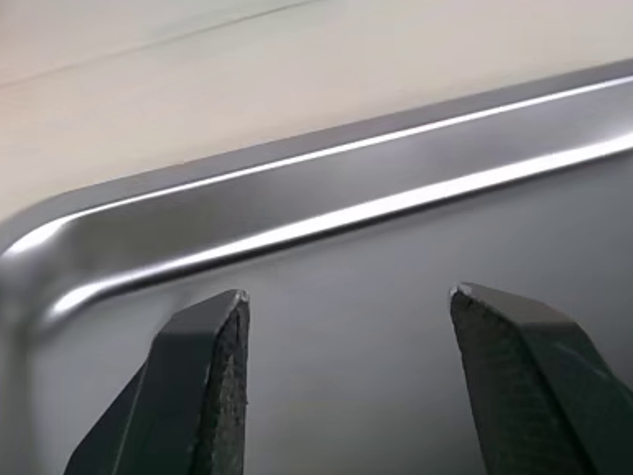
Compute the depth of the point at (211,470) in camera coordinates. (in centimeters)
The camera is 6.6 centimeters from the point at (211,470).

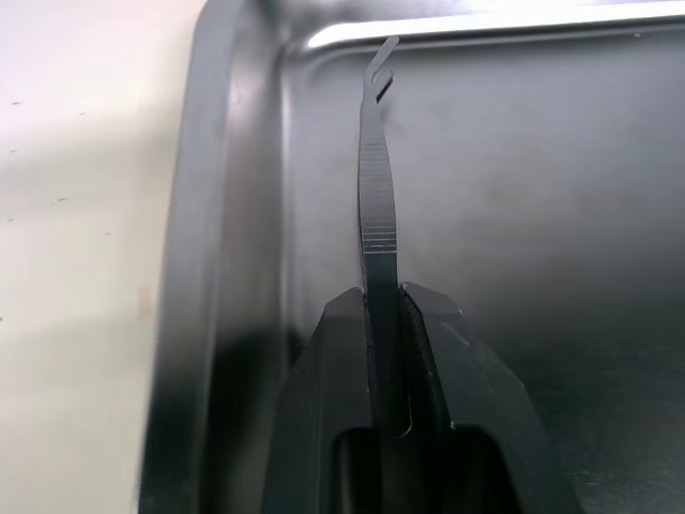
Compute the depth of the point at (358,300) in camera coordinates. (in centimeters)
The camera is 8.4 centimeters from the point at (358,300).

